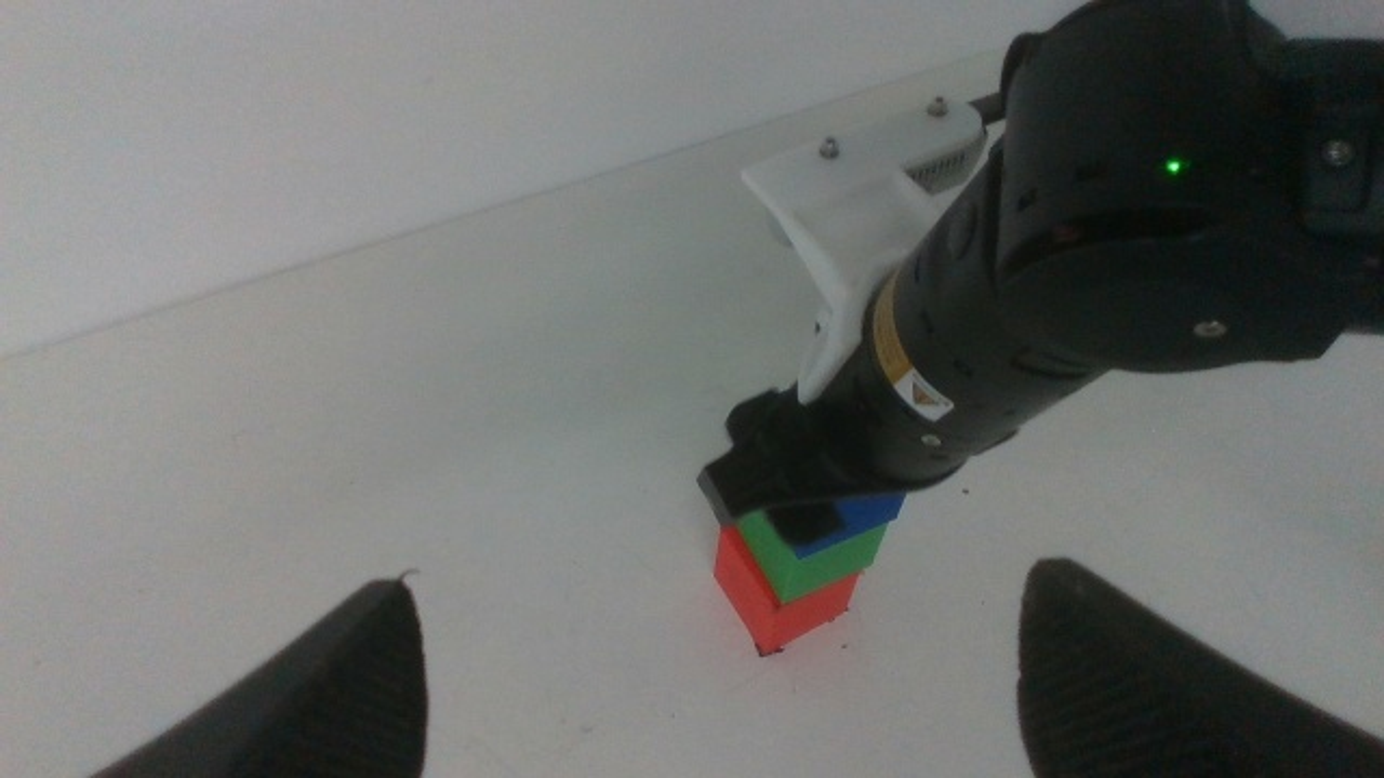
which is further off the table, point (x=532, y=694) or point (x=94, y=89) Point (x=94, y=89) is higher.
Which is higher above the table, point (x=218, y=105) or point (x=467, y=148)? Point (x=218, y=105) is higher.
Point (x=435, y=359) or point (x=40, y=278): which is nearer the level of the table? Point (x=435, y=359) is lower.
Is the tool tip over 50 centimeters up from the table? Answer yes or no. No
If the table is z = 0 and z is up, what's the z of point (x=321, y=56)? Its height is 14.1 centimeters.
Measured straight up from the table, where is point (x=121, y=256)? It's 4.8 centimeters up.
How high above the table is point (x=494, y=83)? It's 9.3 centimeters up.
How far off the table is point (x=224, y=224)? It's 4.8 centimeters up.
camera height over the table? The camera is at 46.2 centimeters.
